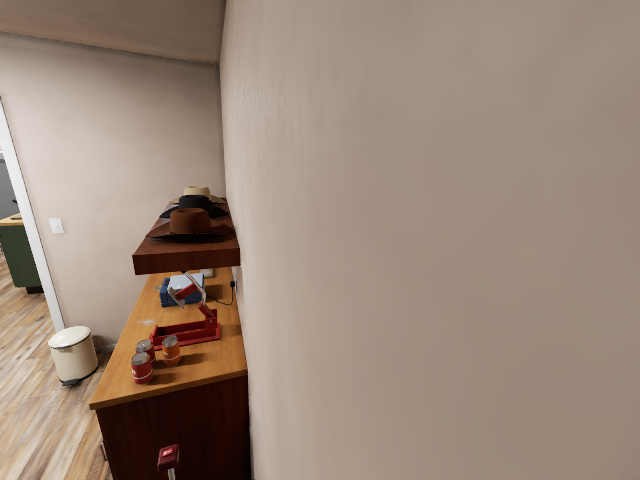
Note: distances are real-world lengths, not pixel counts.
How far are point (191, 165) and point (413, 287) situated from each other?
247.5 cm

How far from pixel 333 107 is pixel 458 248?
0.163m

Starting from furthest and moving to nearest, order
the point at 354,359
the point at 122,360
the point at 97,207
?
the point at 97,207, the point at 122,360, the point at 354,359

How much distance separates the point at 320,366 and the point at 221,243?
1100 millimetres

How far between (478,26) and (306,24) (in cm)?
22.8

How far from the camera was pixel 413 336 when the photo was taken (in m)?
0.146

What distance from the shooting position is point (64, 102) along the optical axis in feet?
6.114

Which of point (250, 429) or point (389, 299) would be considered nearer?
point (389, 299)

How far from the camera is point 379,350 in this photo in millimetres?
179

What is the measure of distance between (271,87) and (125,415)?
1.373 meters

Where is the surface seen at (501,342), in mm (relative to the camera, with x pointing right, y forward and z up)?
(67, 100, -38)

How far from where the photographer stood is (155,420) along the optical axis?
1.163 meters

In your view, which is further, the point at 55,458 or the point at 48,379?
the point at 48,379

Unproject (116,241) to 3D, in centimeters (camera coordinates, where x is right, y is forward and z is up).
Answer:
(-167.8, 223.7, -1.2)

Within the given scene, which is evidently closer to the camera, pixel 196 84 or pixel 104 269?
pixel 196 84

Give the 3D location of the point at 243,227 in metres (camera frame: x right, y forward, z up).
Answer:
(-0.293, 1.039, 0.048)

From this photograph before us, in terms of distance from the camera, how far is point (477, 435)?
4.41 inches

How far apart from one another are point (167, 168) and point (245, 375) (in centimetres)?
177.5

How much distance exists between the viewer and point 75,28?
154.8 cm

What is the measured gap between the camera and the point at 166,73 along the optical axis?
2008 mm

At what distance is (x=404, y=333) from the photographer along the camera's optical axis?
15.3 centimetres

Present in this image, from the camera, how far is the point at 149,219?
2272 millimetres

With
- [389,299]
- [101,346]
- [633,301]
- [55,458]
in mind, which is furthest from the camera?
[101,346]
